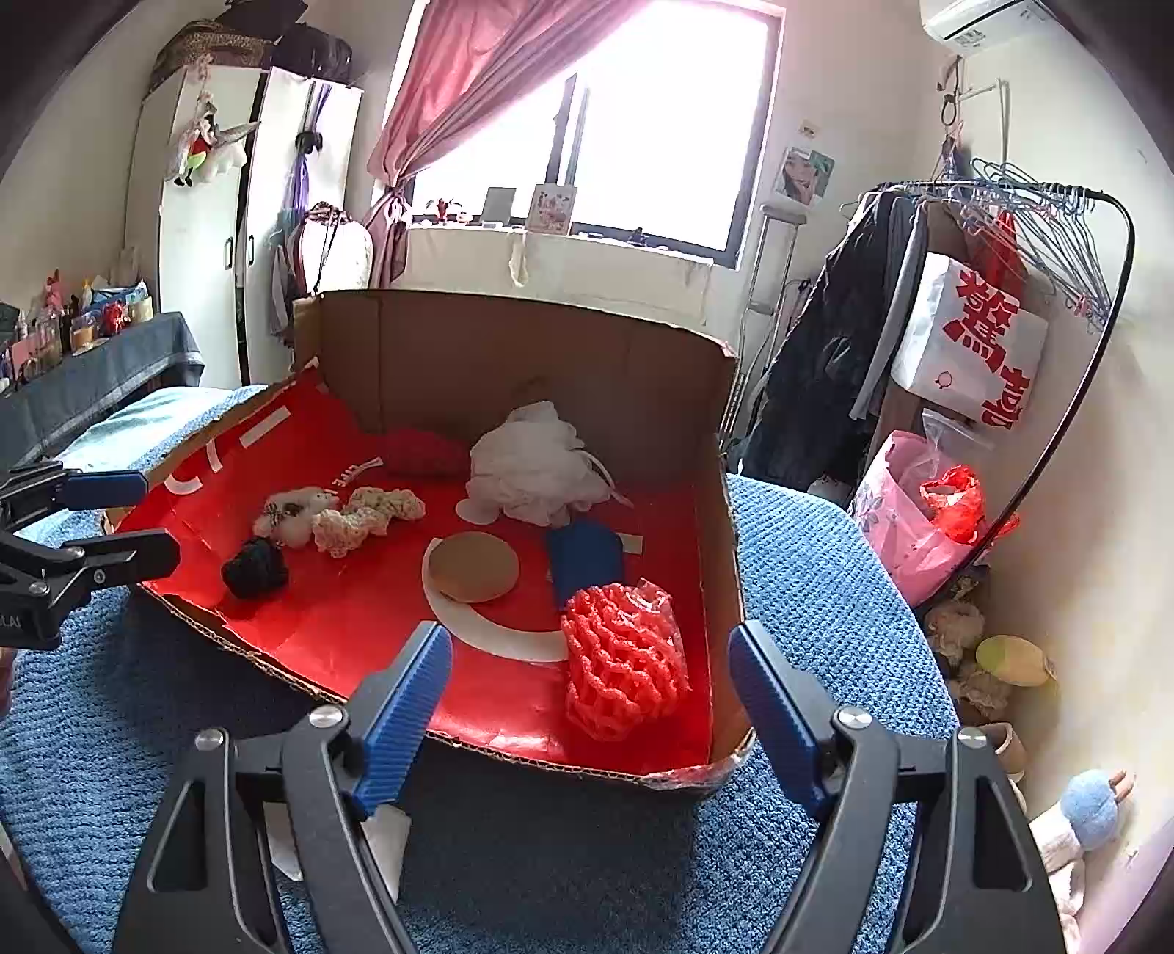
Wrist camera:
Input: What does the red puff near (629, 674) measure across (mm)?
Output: 49
